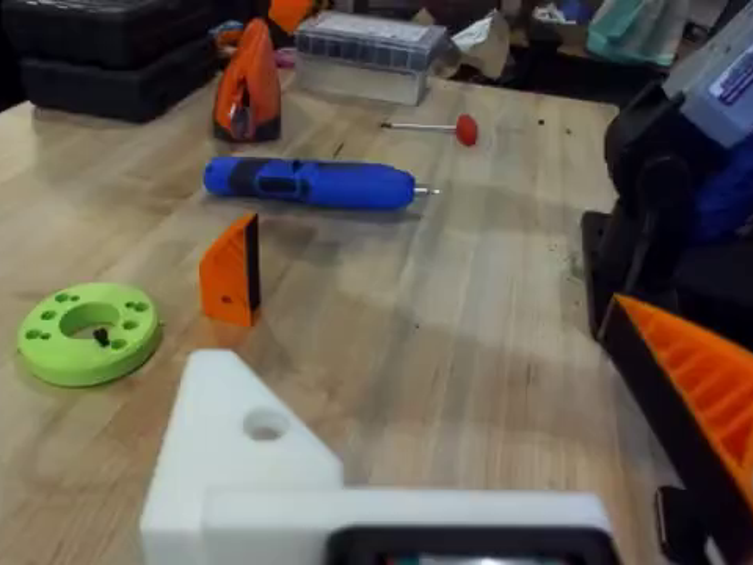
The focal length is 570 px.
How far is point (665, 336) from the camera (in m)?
0.175
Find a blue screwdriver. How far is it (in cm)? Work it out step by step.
Location: (320, 182)
Edge pixels: (204, 177), (436, 190)
Size in the image = √((436 - 204)² + (190 - 177)²) = 232 px
True size ≈ 23.6 cm
Depth = focal length · true size / size in the image = 570 · 23.6 / 232 = 58.0 cm
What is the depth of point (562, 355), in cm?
41.6
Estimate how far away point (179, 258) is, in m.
0.484
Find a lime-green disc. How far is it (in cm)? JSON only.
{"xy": [77, 355], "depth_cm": 35.9}
